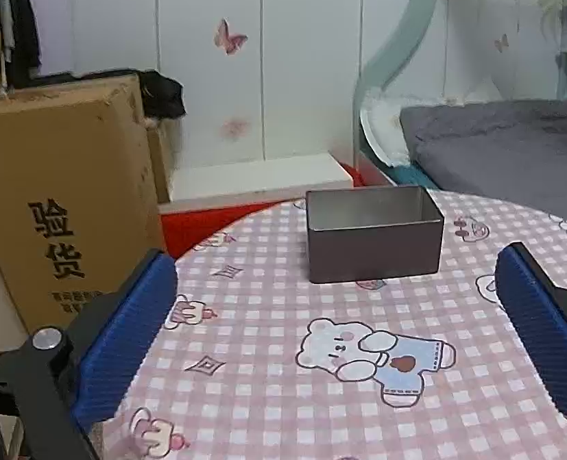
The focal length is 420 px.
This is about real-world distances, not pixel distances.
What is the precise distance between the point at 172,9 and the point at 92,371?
1566mm

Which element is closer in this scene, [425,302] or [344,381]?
[344,381]

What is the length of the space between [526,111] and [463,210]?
1161mm

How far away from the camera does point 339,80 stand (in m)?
1.595

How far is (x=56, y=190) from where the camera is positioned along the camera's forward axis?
89.4 cm

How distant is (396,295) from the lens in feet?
1.386

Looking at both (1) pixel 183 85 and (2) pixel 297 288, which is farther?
(1) pixel 183 85

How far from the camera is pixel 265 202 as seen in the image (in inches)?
56.51

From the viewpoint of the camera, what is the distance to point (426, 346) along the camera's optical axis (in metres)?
0.353

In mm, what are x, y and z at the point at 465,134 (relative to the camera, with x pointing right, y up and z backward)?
(643, 324, -1378)

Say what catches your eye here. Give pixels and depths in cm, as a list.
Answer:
- grey metal box [374,234]: 42.0 cm
- tall cardboard box [66,189]: 89.7 cm
- pink checked cloth [374,402]: 30.6 cm

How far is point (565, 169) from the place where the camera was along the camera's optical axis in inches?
42.66

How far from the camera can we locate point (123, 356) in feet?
0.290

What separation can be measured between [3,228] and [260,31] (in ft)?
3.681

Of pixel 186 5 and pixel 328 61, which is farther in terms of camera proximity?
pixel 328 61

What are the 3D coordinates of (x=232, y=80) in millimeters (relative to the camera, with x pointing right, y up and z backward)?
(-200, 558, -1529)

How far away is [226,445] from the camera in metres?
0.279

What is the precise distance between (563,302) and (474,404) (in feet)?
0.844
